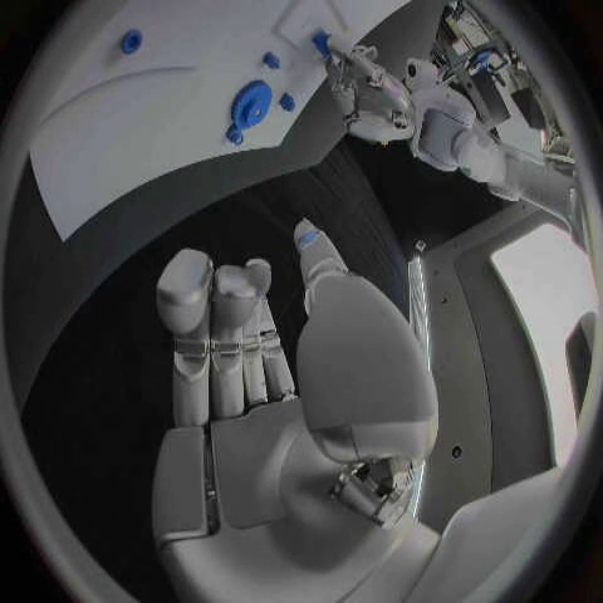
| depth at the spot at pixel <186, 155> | 0.16 meters. |
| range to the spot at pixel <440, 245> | 2.12 meters. |
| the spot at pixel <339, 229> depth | 1.27 meters. |
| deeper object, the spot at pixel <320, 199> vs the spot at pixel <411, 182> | The spot at pixel <411, 182>. |
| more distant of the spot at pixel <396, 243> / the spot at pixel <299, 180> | The spot at pixel <396, 243>. |
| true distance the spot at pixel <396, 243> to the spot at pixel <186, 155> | 2.80 meters. |
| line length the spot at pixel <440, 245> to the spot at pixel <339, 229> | 2.18 meters. |
